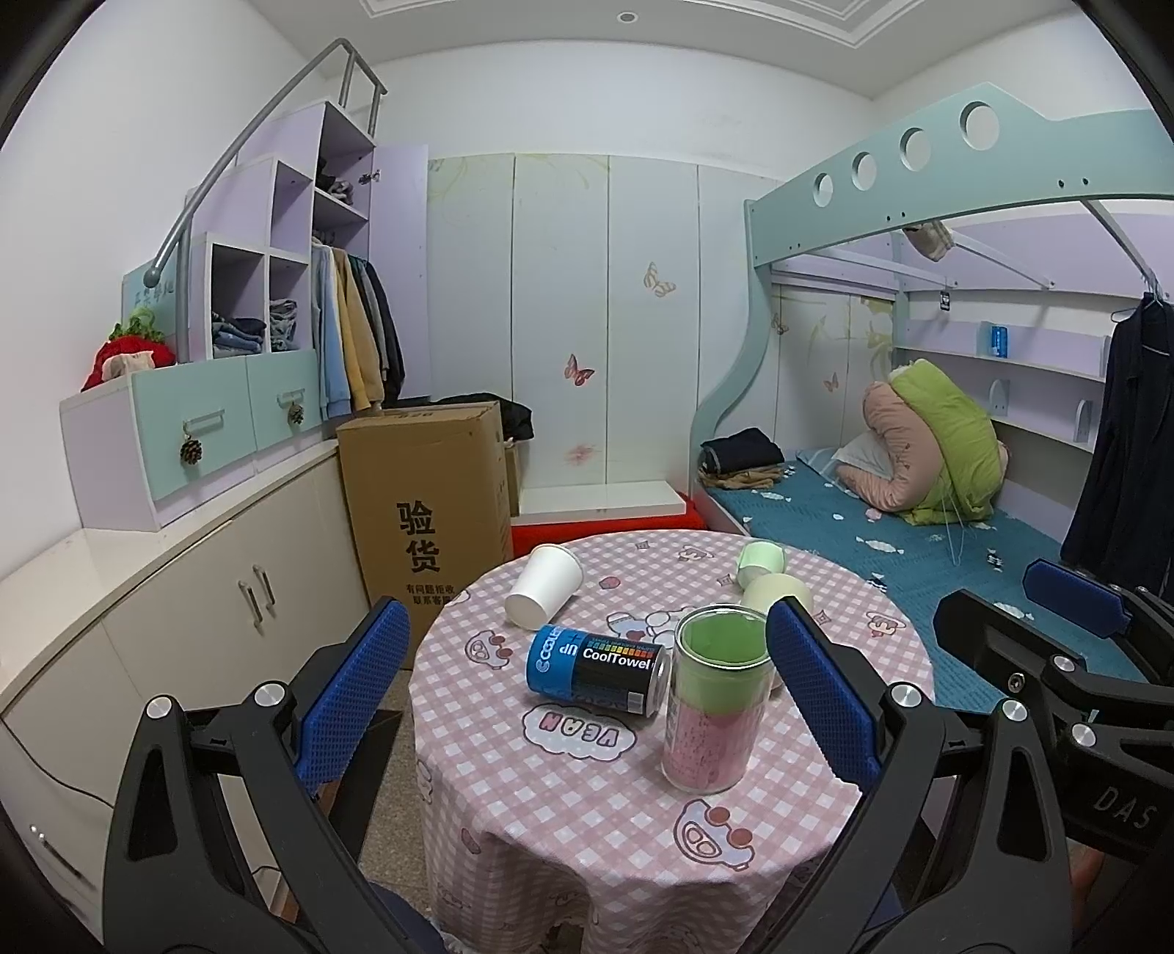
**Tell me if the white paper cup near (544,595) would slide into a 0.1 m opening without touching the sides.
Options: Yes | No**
Yes

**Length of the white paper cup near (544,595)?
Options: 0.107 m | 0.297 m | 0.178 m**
0.107 m

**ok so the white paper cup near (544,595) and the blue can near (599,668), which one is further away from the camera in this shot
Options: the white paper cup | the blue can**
the white paper cup

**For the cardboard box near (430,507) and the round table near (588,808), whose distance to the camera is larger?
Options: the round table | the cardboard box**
the cardboard box

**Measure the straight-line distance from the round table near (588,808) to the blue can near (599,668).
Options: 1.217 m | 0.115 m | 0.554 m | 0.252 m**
0.115 m

